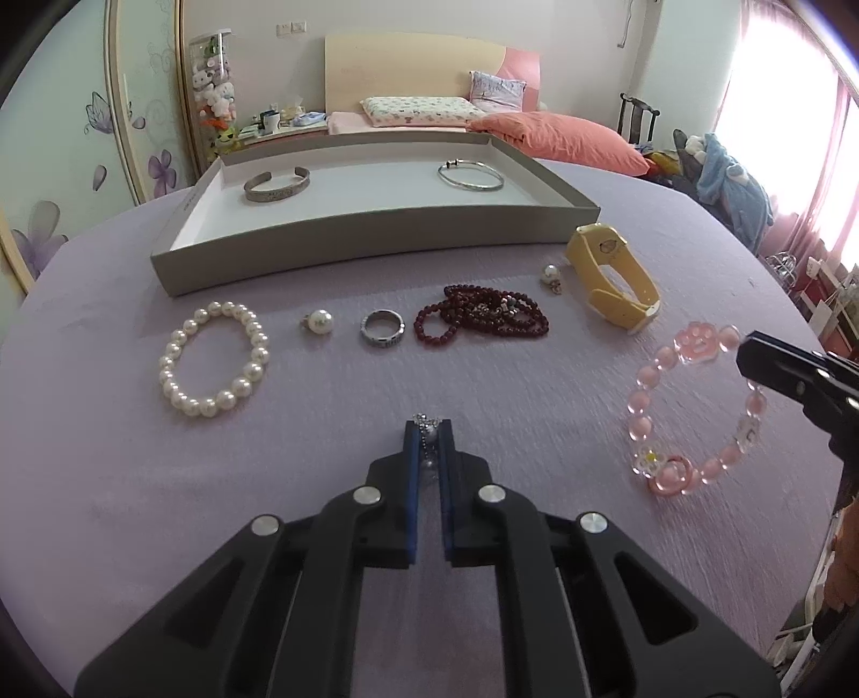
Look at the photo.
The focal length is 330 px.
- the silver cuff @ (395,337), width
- 2.3 centimetres
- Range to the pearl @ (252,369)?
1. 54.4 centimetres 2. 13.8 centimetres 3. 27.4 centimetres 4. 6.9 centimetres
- 2
